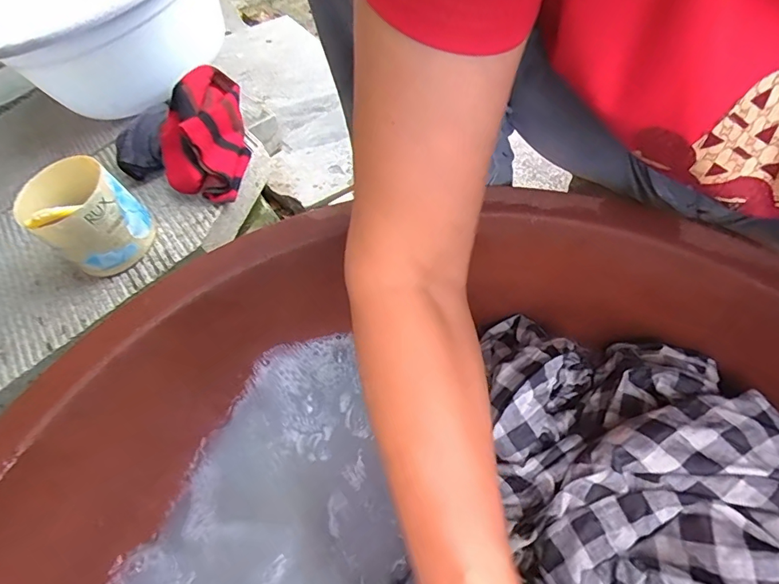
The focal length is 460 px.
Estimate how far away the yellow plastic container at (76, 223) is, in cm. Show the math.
Endpoints: (37, 172), (134, 265)
True size ≈ 15.4 cm
Size in pixels = √((134 - 37)² + (265 - 172)²) = 134 px
Distance = focal length × true size / size in pixels = 460 × 15.4 / 134 = 52.9 cm
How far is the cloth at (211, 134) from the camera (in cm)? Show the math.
Endpoints: (206, 64), (207, 200)
True size ≈ 17.6 cm
Size in pixels = √((207 - 206)² + (200 - 64)²) = 136 px
Distance = focal length × true size / size in pixels = 460 × 17.6 / 136 = 59.5 cm
